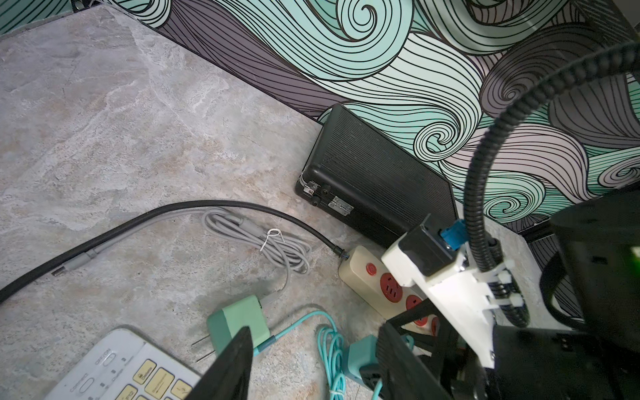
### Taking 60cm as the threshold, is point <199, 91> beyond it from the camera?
no

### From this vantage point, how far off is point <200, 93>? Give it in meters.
~0.365m

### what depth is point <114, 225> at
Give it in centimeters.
~21.8cm

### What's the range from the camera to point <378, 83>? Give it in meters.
~0.458m

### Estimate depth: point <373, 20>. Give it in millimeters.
~387mm

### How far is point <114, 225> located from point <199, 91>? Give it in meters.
~0.242m

